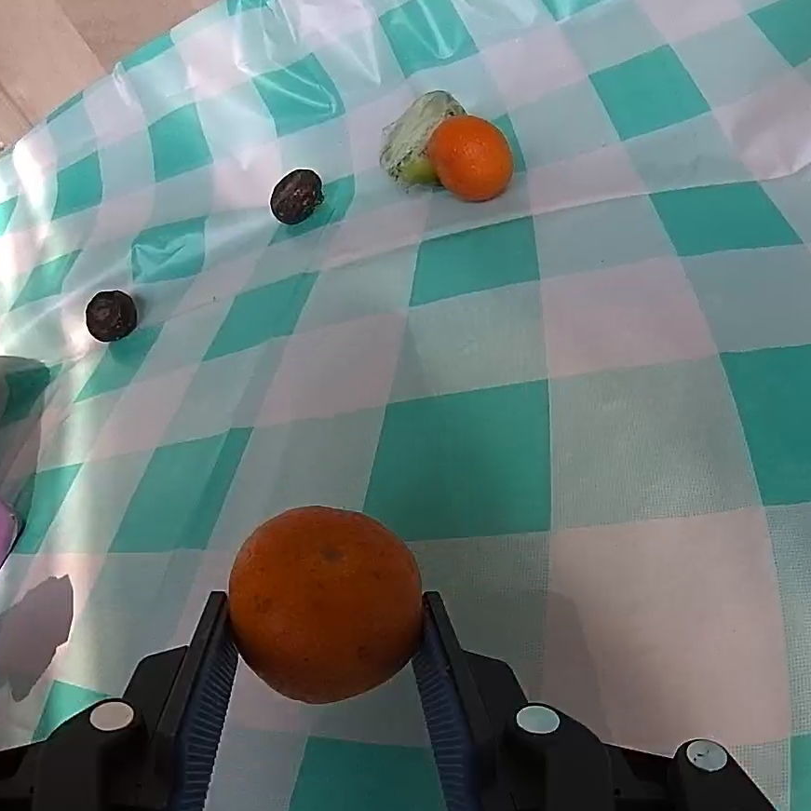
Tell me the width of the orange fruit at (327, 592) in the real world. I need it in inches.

~1.5 in

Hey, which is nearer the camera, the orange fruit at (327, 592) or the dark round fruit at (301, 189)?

the orange fruit

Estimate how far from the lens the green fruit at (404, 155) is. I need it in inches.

~11.0 in

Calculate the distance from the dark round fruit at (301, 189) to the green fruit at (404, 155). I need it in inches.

~3.1 in

